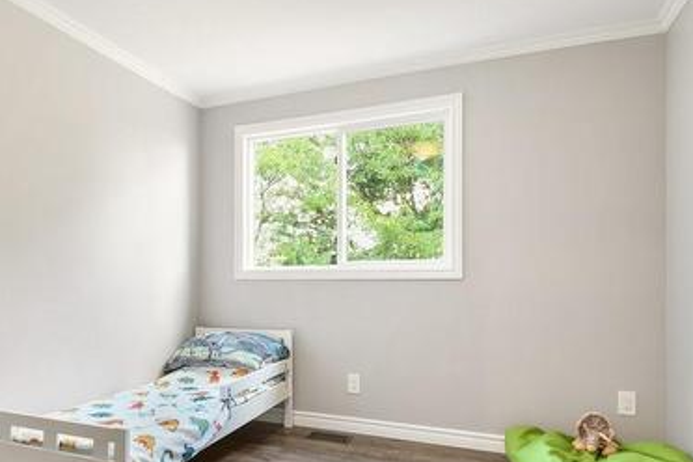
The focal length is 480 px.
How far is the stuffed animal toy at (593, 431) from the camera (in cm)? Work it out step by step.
Edge pixels: (573, 442), (619, 442)
True size ≈ 24.1 cm
Apparent size = 619 - 573 = 46 px
Distance from the camera = focal length * true size / apparent size = 480 * 24.1 / 46 = 251.5 cm
